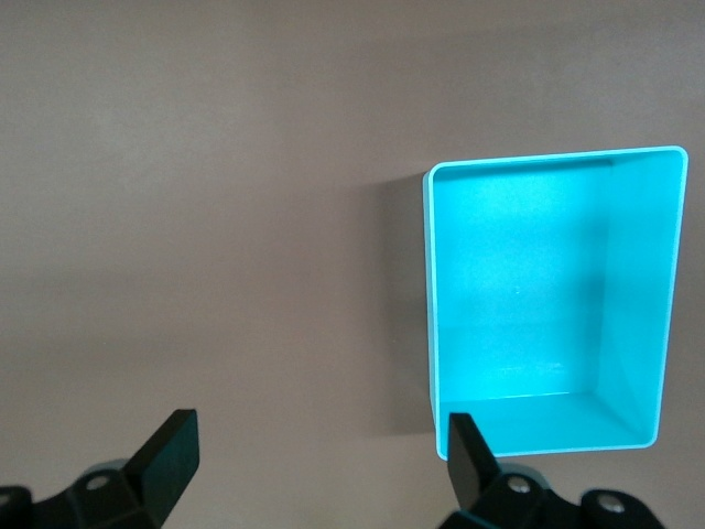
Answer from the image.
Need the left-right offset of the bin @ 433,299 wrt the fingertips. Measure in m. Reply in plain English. I need to move sideways to line up with the bin @ 433,299, and the move is 0.094 meters right.
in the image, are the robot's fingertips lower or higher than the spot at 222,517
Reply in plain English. The robot's fingertips are higher in the image.
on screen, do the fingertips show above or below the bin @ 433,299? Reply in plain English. The fingertips appear below the bin @ 433,299 in the photo.
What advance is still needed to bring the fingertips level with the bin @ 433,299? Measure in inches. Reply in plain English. Projected onto the approach axis, the distance from the fingertips to the bin @ 433,299 comes to 10.8 inches.
